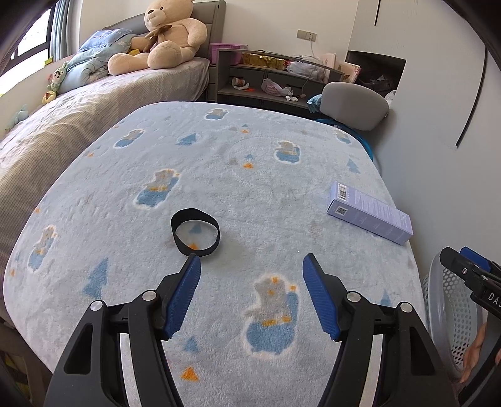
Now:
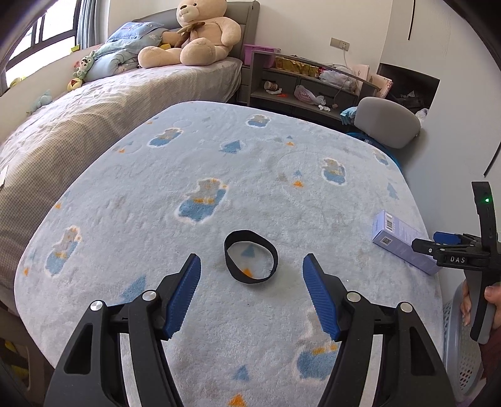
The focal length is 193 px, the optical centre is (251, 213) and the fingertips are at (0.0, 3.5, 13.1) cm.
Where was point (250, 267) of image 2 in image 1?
[196, 242]
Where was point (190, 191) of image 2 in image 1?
[147, 181]
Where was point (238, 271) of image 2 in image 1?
[184, 246]
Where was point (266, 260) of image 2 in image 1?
[212, 235]
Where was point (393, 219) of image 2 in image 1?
[347, 189]
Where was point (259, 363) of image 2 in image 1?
[207, 334]
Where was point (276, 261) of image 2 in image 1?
[218, 234]
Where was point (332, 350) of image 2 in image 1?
[284, 322]
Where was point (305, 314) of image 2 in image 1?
[252, 285]
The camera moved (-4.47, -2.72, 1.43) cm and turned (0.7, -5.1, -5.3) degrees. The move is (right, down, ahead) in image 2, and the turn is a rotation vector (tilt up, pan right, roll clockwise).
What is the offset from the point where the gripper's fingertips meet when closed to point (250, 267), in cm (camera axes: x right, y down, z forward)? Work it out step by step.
In image 1: (196, 242)
Lens distortion: small
Corrected for the turn = (196, 242) rotated by (-0.7, 5.1, 5.3) degrees = (212, 239)
Parallax in x = 212 − 250 = -38 px
Pixels from centre = 212 − 251 = -39 px
Depth = (focal length × move right − pixels from centre × move ahead) ÷ parallax = (193 × (-4.47) − (-39) × 1.43) ÷ (-38) = (-862.71 − (-55.77)) ÷ (-38) = -806.94 ÷ (-38) = 21.2 cm
Right of the camera = (x − centre x) × depth ÷ focal length = (250 − 251) × 21.2 ÷ 193 = -0.1 cm
Down from the camera = (y − centre y) × depth ÷ focal length = (267 − 213) × 21.2 ÷ 193 = 5.9 cm
From the fingertips = (right, down, depth) − fingertips = (-0.1, 5.9, 21.2) − (0.0, 3.5, 13.1) = (-0.1, 2.4, 8.1) cm
Between the fingers? no
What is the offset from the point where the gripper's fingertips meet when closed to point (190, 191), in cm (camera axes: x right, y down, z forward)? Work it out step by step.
In image 1: (147, 181)
Lens distortion: too large to triangulate
Depth ≈ 26.3 cm
Right of the camera ≈ -8.7 cm
Down from the camera ≈ -3.2 cm
From the fingertips = (right, down, depth) − fingertips = (-8.7, -3.2, 26.3) − (0.0, 3.5, 13.1) = (-8.7, -6.7, 13.2) cm
Between the fingers? no
